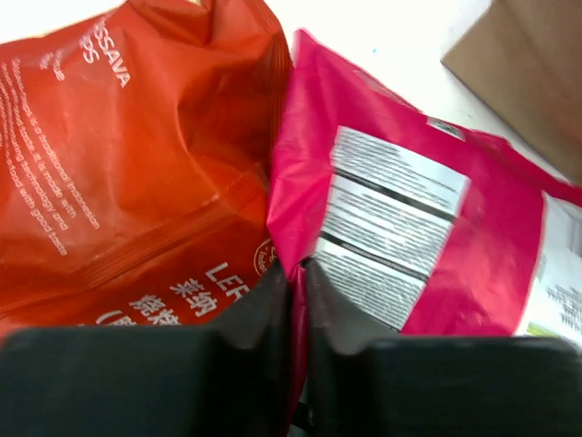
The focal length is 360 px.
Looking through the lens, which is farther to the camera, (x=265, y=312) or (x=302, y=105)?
(x=302, y=105)

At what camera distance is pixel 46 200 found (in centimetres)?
12.3

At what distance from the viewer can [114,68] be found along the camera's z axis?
0.411 ft

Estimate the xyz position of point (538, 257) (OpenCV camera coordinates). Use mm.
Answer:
(97, 15, 139)

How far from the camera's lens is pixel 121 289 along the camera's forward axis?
128 mm

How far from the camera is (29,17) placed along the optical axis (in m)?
0.197

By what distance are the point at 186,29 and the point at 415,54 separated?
0.458 ft

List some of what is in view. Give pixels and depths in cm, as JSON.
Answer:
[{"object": "red-orange chip bag", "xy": [136, 161], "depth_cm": 12.1}, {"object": "magenta bag", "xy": [477, 254], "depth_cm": 13.5}]

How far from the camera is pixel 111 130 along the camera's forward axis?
123 mm

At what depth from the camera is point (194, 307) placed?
14.0 cm

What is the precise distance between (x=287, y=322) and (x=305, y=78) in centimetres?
9.8

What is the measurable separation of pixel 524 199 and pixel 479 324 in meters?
0.057

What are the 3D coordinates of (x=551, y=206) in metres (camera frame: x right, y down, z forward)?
(0.110, -0.005, 0.149)

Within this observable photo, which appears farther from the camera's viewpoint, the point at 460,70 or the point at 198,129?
the point at 460,70

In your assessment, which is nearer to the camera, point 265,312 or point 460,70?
point 265,312

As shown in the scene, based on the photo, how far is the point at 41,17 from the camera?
0.648ft

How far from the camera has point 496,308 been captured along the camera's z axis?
0.425 ft
